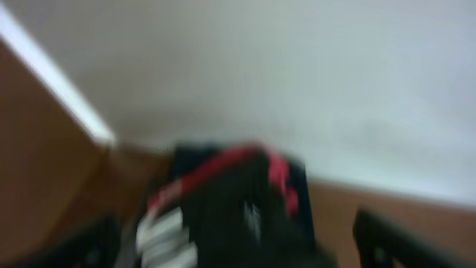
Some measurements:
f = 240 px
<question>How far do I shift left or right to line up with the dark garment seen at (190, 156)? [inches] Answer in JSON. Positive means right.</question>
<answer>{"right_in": -3.6}</answer>
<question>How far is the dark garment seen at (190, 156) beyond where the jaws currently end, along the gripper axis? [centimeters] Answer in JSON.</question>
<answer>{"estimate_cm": 32.1}</answer>
